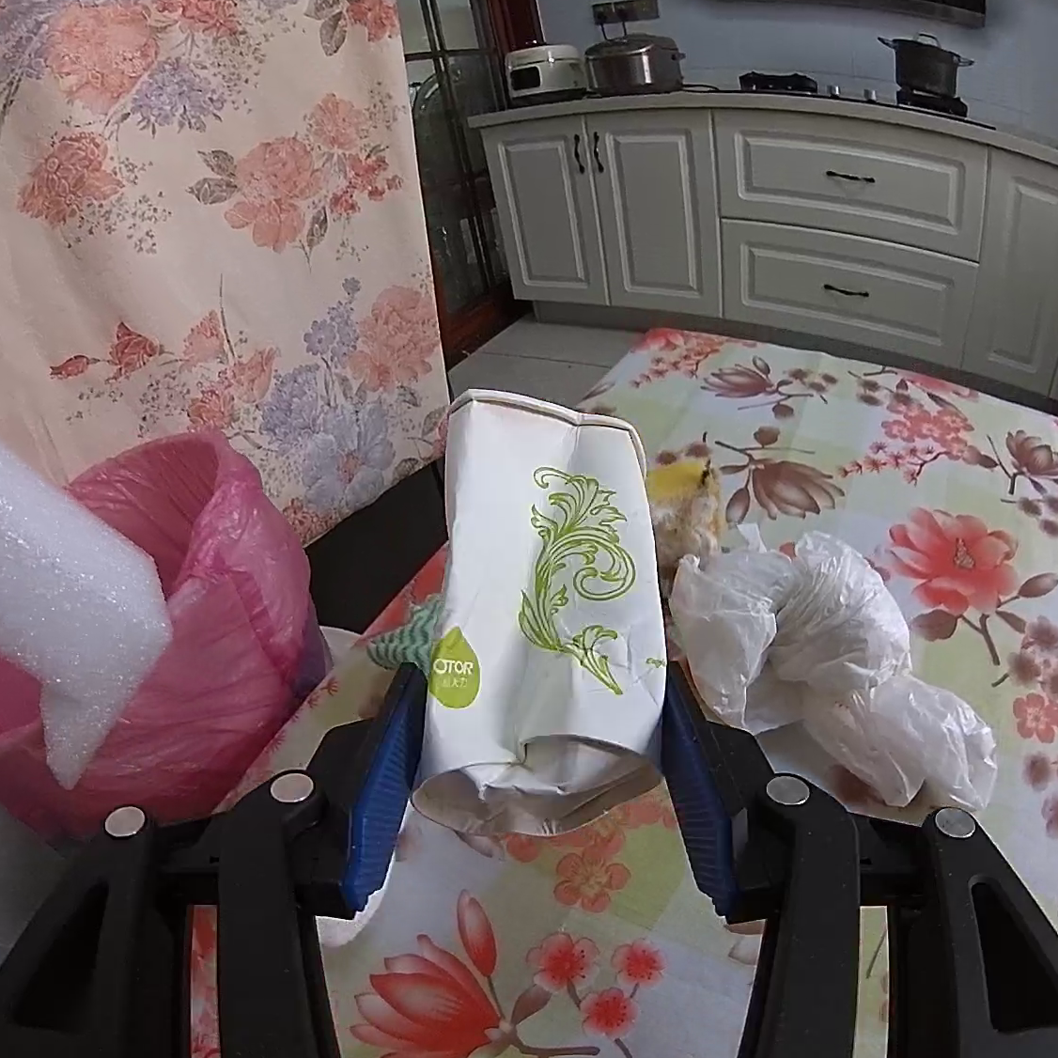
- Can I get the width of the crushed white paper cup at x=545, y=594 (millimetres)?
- Something like 43 mm.
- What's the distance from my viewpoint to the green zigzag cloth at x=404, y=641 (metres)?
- 0.228 m or so.
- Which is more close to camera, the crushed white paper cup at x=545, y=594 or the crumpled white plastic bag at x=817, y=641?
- The crushed white paper cup, it seems.
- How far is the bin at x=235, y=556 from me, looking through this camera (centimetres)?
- That's 22.4 cm.
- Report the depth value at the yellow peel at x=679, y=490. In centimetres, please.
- I'd say 22.7 cm.
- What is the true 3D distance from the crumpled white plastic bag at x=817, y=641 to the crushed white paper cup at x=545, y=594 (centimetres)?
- Just about 11.1 cm.
